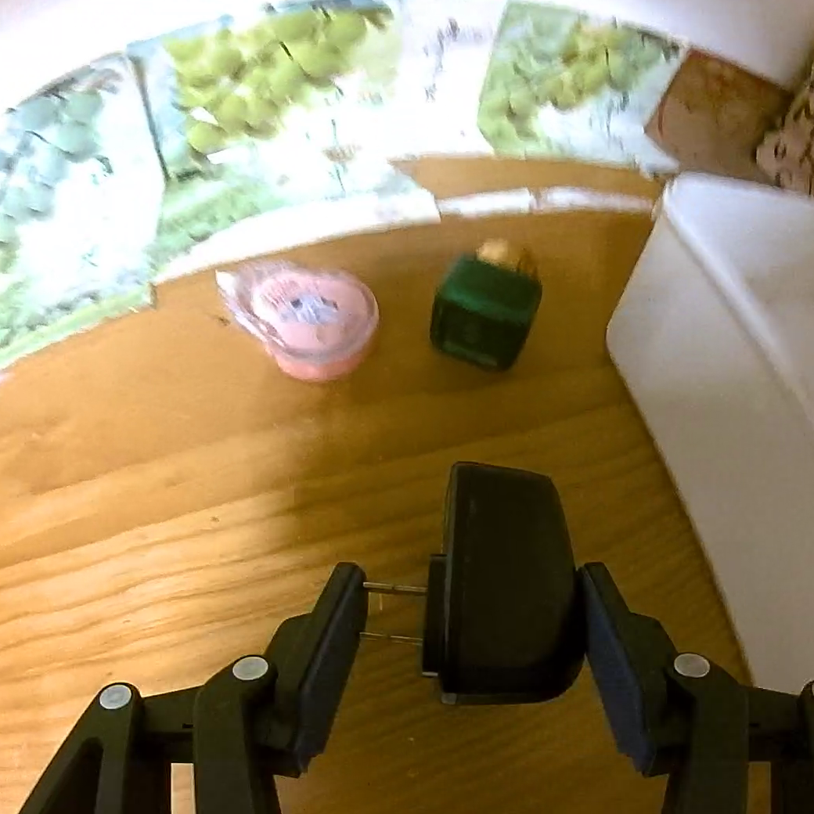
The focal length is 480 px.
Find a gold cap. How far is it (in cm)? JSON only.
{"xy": [502, 253], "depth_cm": 18.7}
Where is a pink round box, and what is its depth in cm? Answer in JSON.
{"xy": [317, 318], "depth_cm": 17.6}
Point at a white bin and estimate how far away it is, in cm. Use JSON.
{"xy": [739, 413], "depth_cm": 14.2}
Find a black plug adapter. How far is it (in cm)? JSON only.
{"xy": [506, 577], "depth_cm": 10.3}
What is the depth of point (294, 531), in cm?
16.0
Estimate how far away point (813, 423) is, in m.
0.111
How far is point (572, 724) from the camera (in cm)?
14.8
